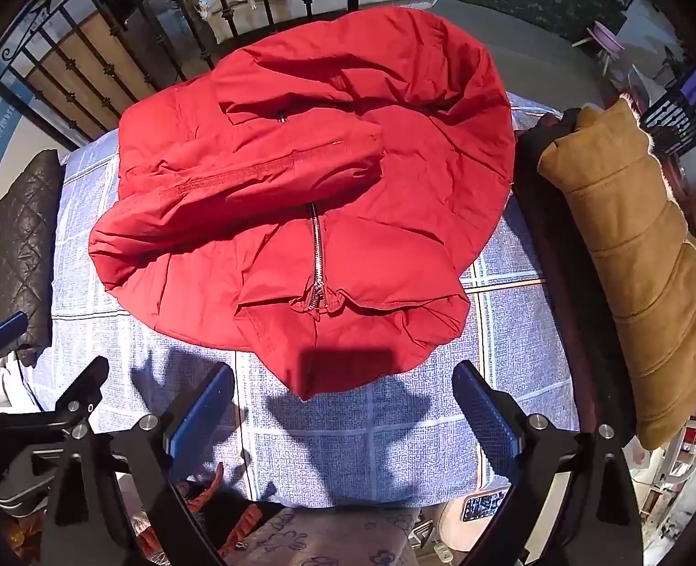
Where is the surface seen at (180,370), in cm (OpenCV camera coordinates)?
(-22.2, 11.6, 31.4)

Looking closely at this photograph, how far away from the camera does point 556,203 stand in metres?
0.27

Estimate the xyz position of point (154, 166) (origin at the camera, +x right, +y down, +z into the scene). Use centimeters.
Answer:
(-27.0, -16.5, 30.1)

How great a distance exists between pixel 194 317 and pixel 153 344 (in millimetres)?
106

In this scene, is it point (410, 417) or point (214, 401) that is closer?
point (214, 401)

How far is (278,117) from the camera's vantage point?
35.4cm

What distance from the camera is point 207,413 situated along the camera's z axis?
0.08 metres

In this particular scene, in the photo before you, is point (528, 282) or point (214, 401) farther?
point (528, 282)

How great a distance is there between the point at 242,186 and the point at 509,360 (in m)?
0.37

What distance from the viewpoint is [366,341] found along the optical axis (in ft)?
0.93

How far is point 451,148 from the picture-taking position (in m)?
0.33

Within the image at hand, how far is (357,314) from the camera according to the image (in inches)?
11.91

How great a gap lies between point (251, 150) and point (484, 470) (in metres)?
0.51

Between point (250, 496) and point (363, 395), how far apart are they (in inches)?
8.40

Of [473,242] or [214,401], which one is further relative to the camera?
[473,242]

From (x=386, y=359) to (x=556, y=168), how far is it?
0.894 ft

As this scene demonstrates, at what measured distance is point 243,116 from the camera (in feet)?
1.11

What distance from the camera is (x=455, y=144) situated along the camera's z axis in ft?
1.05

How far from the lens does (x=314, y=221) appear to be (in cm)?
32.5

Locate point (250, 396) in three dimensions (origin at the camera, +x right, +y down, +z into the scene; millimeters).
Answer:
(-119, 138, 309)

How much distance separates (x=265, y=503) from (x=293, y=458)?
9.0 centimetres
